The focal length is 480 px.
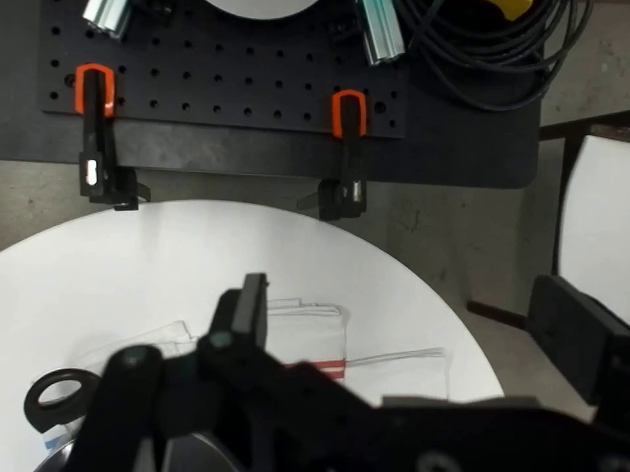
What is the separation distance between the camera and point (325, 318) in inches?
24.60

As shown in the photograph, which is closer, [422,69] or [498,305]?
[422,69]

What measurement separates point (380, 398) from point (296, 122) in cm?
40.2

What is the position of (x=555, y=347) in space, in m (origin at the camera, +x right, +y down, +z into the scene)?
(0.073, 0.034, 0.147)

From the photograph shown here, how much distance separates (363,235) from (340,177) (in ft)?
3.23

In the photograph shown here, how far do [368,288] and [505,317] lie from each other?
2.672ft

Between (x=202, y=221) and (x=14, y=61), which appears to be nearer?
(x=14, y=61)

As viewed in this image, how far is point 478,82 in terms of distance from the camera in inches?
17.98

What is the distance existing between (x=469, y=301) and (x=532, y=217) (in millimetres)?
337

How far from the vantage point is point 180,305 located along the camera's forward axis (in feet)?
1.98

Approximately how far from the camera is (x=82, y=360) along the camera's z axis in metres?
0.59

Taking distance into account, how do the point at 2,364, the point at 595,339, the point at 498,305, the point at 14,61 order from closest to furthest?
the point at 595,339
the point at 14,61
the point at 2,364
the point at 498,305

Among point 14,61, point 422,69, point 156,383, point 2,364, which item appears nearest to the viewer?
point 156,383

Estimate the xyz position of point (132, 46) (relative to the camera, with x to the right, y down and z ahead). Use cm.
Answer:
(-15.2, -15.8, 40.0)

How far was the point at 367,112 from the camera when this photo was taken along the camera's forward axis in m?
0.43

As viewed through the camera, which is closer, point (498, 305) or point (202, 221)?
point (202, 221)

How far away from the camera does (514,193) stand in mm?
1500

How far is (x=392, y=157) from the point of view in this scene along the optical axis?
45.0 cm

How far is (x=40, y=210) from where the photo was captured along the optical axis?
125.1cm

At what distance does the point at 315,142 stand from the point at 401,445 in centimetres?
38.0

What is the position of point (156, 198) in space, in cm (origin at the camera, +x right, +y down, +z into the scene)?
(-39.1, -9.3, 118.2)

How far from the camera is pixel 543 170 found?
1.51 metres

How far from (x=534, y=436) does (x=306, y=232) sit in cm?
53.7
